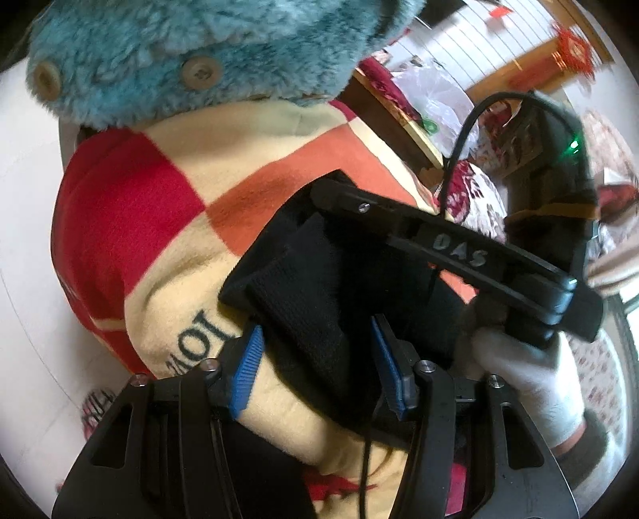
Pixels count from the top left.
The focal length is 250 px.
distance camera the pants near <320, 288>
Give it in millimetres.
135

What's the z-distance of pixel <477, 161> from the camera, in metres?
1.237

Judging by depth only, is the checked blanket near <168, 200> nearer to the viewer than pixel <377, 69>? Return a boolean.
True

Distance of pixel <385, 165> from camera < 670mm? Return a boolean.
True

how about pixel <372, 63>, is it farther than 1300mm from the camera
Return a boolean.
False

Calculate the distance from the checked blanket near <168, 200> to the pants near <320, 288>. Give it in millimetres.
94

